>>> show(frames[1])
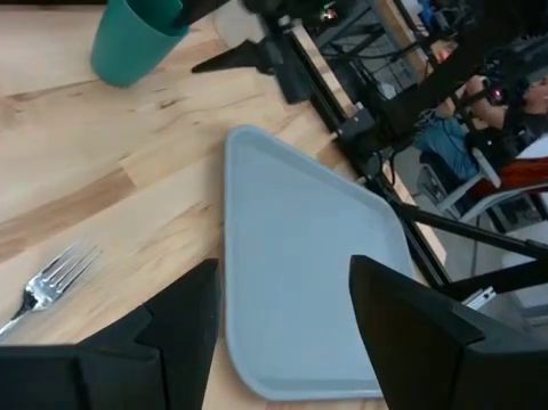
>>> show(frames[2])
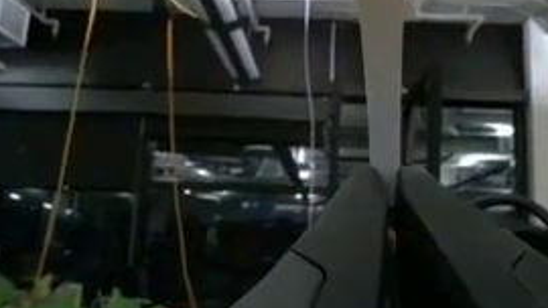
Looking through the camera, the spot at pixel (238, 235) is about 454 cm away.
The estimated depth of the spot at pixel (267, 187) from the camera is 463 cm.
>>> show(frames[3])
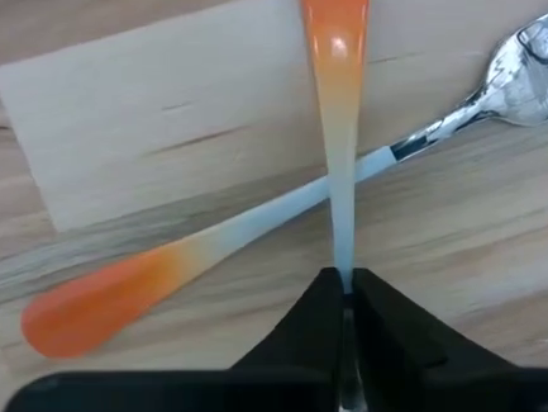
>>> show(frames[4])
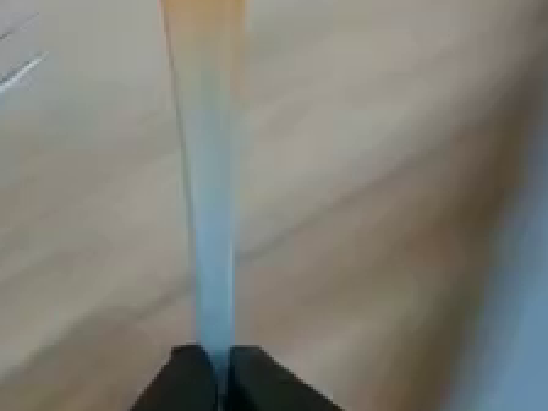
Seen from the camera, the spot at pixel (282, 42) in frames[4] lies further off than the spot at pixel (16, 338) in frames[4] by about 3 cm.
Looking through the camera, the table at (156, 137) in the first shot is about 43 cm away.
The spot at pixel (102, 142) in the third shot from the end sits 473 cm from the camera.
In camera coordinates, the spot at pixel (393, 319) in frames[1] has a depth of 8 cm.
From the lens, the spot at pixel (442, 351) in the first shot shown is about 6 cm away.
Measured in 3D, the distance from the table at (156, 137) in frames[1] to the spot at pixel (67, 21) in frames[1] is 16 cm.
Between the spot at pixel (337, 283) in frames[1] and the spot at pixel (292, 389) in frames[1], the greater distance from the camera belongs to the spot at pixel (337, 283) in frames[1].
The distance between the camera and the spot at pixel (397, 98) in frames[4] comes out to 23 cm.
